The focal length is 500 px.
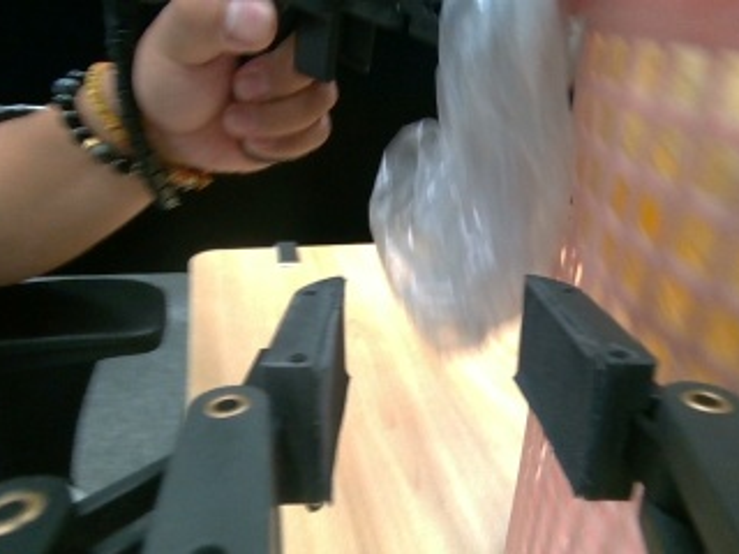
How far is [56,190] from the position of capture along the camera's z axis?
29.6cm

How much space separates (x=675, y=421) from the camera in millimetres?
63

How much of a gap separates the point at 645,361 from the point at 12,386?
428 mm

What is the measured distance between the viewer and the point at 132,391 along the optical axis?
115.7 cm

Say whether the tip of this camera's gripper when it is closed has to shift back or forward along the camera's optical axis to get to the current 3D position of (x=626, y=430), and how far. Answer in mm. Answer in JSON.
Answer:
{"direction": "back", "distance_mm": 39}

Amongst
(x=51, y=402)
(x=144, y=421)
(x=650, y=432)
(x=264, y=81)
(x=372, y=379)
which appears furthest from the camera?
(x=144, y=421)

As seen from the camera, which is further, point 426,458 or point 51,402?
point 51,402

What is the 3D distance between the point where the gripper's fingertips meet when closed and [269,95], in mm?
160

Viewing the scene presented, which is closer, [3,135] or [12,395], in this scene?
[3,135]

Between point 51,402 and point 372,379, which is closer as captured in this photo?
point 372,379

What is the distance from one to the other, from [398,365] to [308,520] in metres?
0.145

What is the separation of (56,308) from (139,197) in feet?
0.455

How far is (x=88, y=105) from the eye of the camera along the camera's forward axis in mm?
262

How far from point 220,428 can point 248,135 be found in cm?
20.8

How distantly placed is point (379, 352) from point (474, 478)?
0.428ft

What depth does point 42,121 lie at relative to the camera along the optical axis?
0.283m

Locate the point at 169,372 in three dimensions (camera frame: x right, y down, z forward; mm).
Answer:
(-475, 229, 1216)

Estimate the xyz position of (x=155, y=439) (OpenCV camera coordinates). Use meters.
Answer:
(-0.438, 0.335, 1.047)

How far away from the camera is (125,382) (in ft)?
3.869

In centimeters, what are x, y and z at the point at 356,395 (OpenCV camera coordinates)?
(-0.8, 8.3, 35.3)

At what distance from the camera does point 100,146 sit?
26.9 centimetres

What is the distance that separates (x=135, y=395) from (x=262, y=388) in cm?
121.2

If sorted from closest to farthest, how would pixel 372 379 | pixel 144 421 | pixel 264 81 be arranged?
1. pixel 264 81
2. pixel 372 379
3. pixel 144 421

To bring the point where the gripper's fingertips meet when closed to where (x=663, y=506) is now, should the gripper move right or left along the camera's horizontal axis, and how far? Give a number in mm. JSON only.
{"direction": "right", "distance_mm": 26}

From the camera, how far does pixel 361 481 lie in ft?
0.954

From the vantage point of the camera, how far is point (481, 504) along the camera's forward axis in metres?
0.282

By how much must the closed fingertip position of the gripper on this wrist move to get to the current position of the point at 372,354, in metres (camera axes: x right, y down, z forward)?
(-0.010, 0.054, 0.282)
